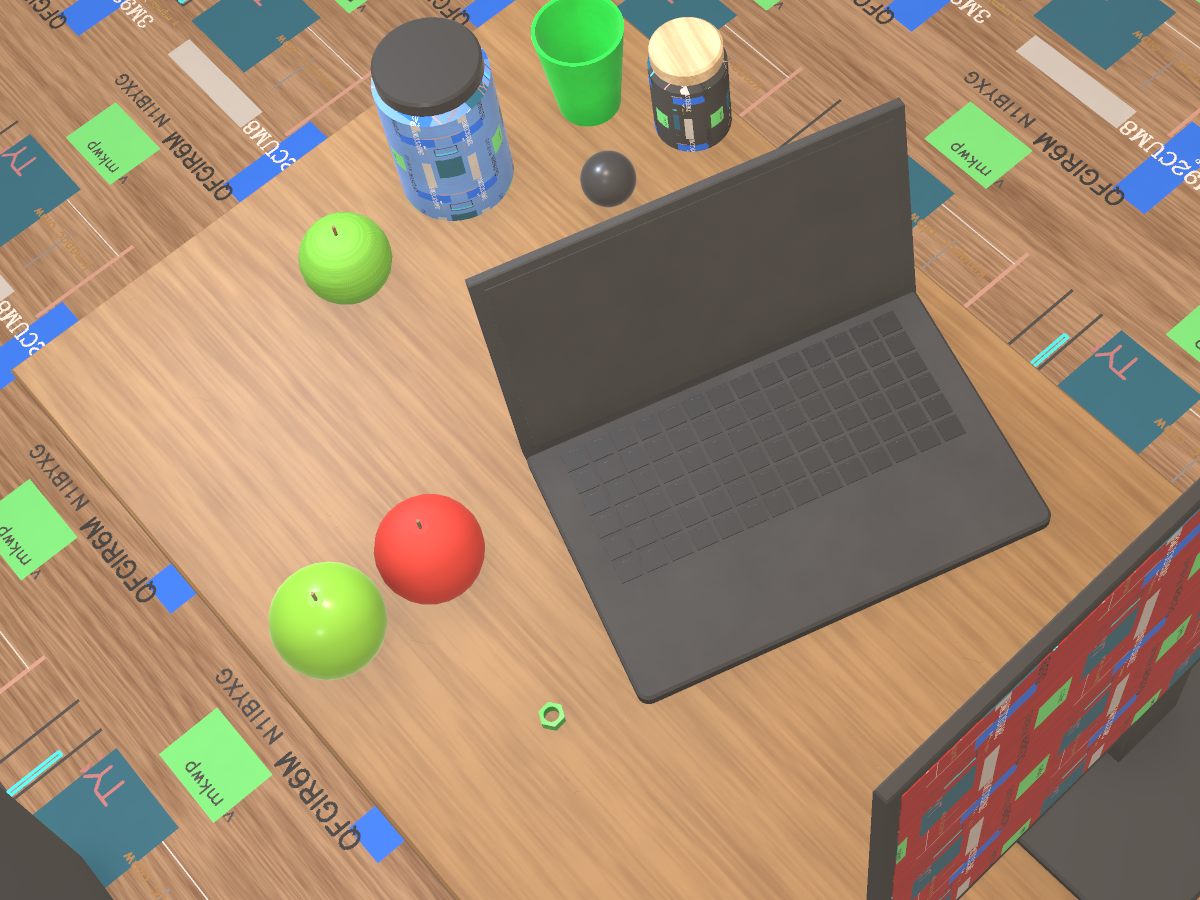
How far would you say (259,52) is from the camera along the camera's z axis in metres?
2.645

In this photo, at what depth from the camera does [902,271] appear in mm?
1440

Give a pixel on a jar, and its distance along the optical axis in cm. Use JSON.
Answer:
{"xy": [689, 84], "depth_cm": 147.7}

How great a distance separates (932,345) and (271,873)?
1.043 m

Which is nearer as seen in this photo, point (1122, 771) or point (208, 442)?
point (1122, 771)

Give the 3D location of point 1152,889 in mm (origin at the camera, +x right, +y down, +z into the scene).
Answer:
(343, 273, 1249)

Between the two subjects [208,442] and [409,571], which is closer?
[409,571]

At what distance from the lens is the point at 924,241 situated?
2.407 m

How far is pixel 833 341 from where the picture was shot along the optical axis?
4.753 feet

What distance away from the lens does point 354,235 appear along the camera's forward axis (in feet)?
4.836

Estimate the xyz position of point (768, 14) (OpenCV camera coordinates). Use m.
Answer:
(0.217, -0.560, 2.589)

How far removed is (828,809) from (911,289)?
0.390 meters

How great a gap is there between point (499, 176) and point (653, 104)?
129mm

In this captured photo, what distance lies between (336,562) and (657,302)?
0.280 m

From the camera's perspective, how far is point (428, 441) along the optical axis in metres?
1.460

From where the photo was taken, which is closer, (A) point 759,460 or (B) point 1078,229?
(A) point 759,460

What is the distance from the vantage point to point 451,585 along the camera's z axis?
135.6cm

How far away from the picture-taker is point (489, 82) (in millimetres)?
1447
